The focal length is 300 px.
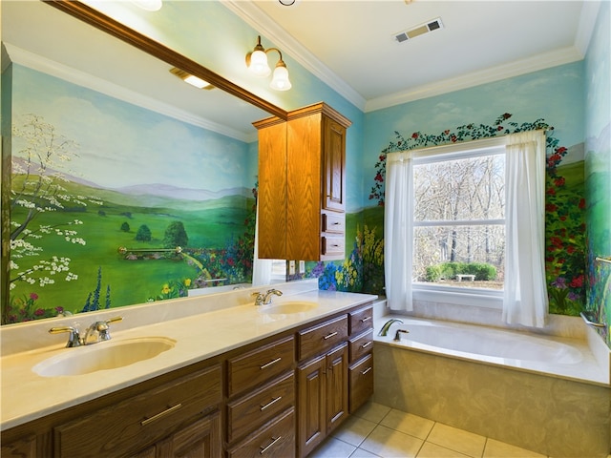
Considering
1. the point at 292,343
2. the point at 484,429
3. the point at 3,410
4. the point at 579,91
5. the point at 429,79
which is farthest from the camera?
the point at 429,79

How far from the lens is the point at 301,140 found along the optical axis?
2252 mm

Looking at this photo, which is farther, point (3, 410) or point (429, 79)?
point (429, 79)

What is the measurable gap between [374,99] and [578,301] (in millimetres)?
2627

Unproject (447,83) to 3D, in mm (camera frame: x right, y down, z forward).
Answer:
(1386, -1423, 2969)

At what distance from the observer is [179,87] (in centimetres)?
162

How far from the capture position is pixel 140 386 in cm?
96

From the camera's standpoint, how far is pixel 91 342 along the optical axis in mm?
1204

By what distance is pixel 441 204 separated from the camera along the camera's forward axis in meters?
3.10

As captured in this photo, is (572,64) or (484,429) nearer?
(484,429)

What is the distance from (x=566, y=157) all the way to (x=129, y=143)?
10.3 feet

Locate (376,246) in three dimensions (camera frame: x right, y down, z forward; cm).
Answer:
(78, 19, 335)

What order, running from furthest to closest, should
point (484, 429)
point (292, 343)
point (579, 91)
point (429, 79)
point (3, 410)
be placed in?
point (429, 79), point (579, 91), point (484, 429), point (292, 343), point (3, 410)

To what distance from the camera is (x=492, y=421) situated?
2037 millimetres

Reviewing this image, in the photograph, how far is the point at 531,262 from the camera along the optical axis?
8.19ft

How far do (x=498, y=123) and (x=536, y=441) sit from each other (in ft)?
8.09

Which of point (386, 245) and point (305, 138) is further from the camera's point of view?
point (386, 245)

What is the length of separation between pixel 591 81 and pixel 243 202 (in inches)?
104

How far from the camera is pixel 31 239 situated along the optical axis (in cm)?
113

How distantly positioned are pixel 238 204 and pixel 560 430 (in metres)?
2.42

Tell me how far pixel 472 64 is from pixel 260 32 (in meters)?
1.88

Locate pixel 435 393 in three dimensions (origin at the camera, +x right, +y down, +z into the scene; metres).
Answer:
(0.96, 1.21, 2.24)

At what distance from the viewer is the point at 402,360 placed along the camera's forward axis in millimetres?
2375
